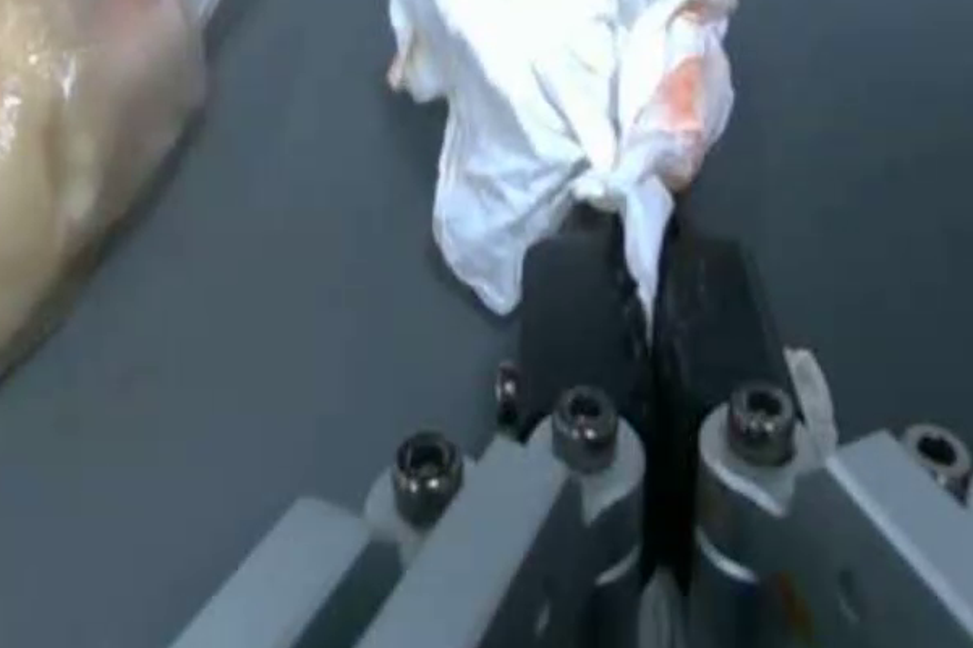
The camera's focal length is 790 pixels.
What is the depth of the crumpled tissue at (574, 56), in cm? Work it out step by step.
Actual span ~ 6.0 cm
Endpoints: (395, 44), (731, 68)
Apparent span = sqrt((731 - 395)**2 + (68 - 44)**2) = 337 px
Depth = focal length * actual span / apparent span = 790 * 6.0 / 337 = 14.1 cm
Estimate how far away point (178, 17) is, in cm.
15.2
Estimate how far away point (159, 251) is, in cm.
13.9
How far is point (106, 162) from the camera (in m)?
0.13
